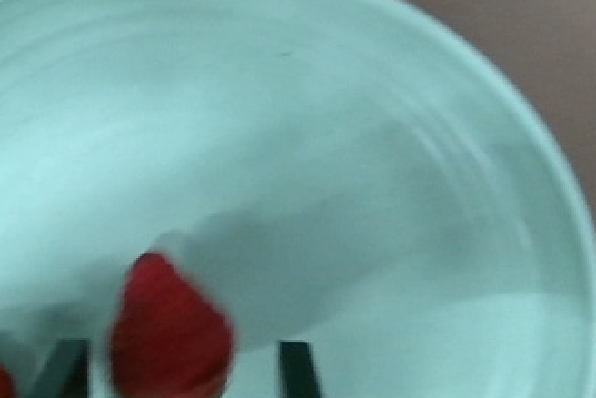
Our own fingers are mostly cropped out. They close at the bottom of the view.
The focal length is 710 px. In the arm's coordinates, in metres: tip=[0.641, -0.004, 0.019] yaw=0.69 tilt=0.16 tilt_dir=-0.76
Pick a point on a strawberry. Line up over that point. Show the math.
Strawberry: pixel (173, 342)
Where the gripper would land: (181, 379)
Error right in the image: about -0.001 m
Error up in the image: about 0.013 m
Image right, in the arm's axes = (cos(yaw), sin(yaw)) = (cos(0.69), sin(0.69)) = (0.771, 0.637)
Image up, in the arm's axes = (-sin(yaw), cos(yaw)) = (-0.637, 0.771)
Move = error right * image right + error up * image up = -0.001 * (0.771, 0.637) + 0.013 * (-0.637, 0.771) = (-0.009, 0.009) m
New position = tip + move = (0.641, -0.004) + (-0.009, 0.009) = (0.632, 0.005) m
Distance to move = sqrt((-0.009)^2 + 0.009^2) = 0.013 m
Already lined up (within 0.02 m)? 0.013 < 0.02, so yes
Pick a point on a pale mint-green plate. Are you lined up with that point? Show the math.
Pale mint-green plate: pixel (253, 113)
Where the gripper would land: (181, 379)
Error right in the image: about 0.019 m
Error up in the image: about 0.058 m
Image right, in the arm's axes = (cos(yaw), sin(yaw)) = (cos(0.69), sin(0.69)) = (0.771, 0.637)
Image up, in the arm's axes = (-sin(yaw), cos(yaw)) = (-0.637, 0.771)
Move = error right * image right + error up * image up = 0.019 * (0.771, 0.637) + 0.058 * (-0.637, 0.771) = (-0.022, 0.057) m
New position = tip + move = (0.641, -0.004) + (-0.022, 0.057) = (0.619, 0.053) m
Distance to move = sqrt((-0.022)^2 + 0.057^2) = 0.061 m
Lined up (within 0.02 m)? 0.061 >= 0.02, so no
